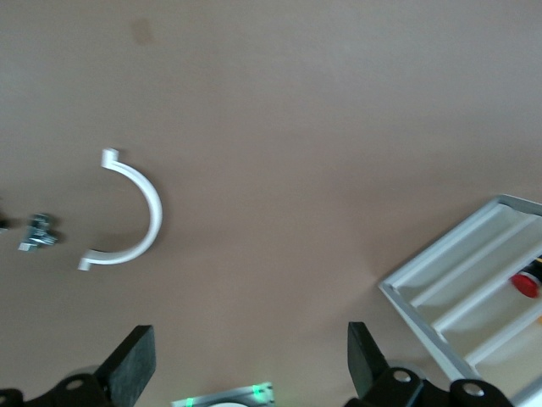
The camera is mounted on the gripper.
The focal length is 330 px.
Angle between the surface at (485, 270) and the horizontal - 80 degrees
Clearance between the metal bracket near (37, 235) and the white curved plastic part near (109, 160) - 4.1 cm
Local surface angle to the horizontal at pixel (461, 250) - 46 degrees
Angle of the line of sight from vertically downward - 19 degrees
